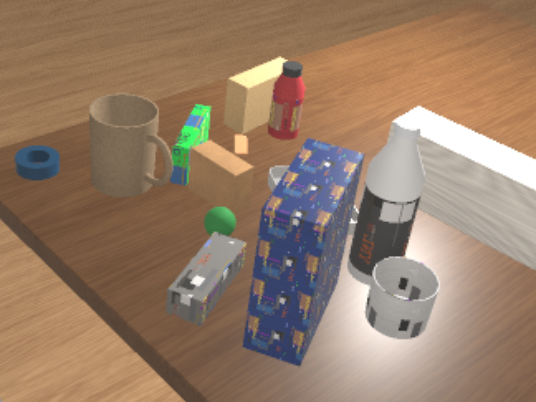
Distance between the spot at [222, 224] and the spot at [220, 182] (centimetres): 7.4
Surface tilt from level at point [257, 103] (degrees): 90
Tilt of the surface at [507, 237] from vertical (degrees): 0
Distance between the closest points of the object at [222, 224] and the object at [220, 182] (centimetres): 2.2
